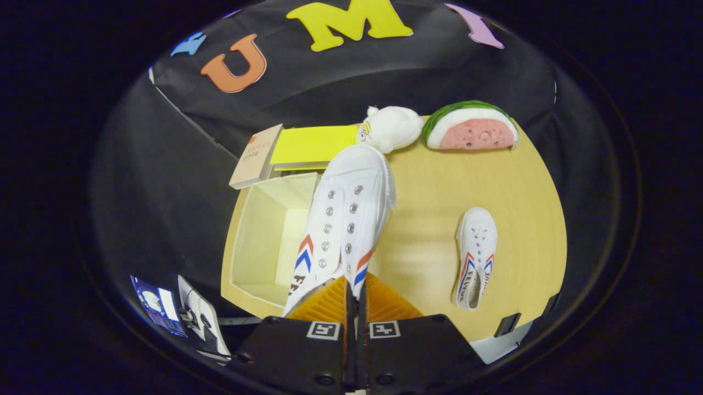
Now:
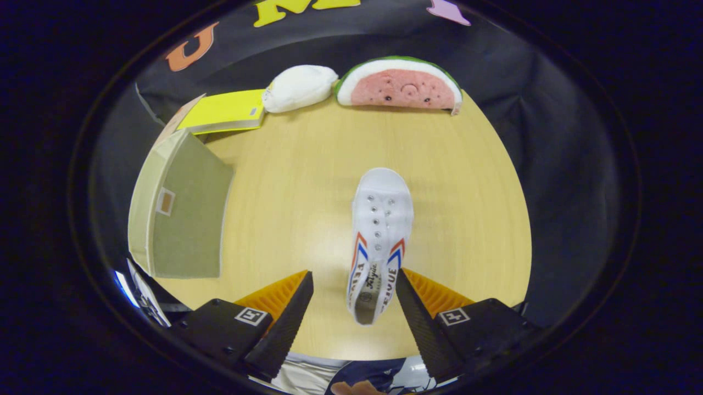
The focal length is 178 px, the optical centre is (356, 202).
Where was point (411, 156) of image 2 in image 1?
[489, 193]
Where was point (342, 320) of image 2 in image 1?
[449, 315]
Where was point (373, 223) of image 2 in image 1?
[476, 245]
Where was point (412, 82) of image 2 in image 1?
[486, 129]
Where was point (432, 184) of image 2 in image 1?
[504, 213]
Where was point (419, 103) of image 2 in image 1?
[490, 146]
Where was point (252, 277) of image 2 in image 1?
hidden
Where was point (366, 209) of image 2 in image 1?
[471, 237]
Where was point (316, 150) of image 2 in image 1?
[422, 190]
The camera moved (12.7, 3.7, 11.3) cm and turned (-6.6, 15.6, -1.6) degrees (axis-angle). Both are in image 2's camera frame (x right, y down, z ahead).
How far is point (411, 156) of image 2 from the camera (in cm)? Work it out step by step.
Match in image 1: (489, 193)
Lens distortion: too large to triangulate
Depth by eye ≈ 31.9 cm
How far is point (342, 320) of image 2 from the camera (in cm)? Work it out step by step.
Match in image 1: (449, 315)
Lens distortion: too large to triangulate
Depth by eye ≈ 20.7 cm
